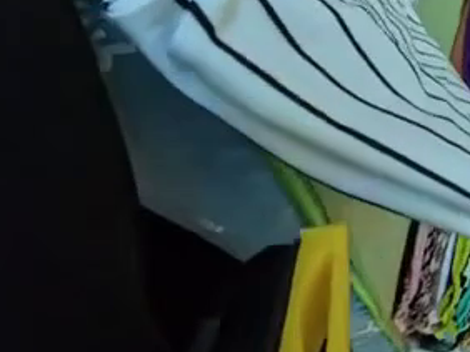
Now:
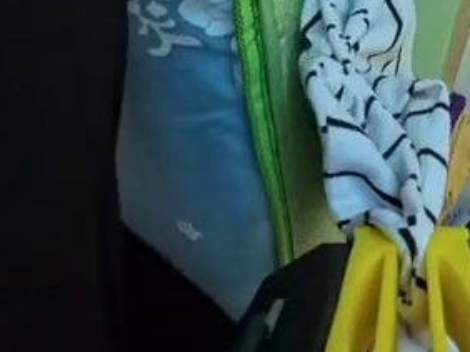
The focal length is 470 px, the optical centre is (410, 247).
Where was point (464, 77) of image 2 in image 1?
out of view
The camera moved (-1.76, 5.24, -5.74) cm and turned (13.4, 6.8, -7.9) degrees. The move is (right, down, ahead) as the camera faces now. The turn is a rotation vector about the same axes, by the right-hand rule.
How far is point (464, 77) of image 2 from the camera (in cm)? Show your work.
In image 1: out of view, so can't triangulate
Estimated depth ~ 147.3 cm
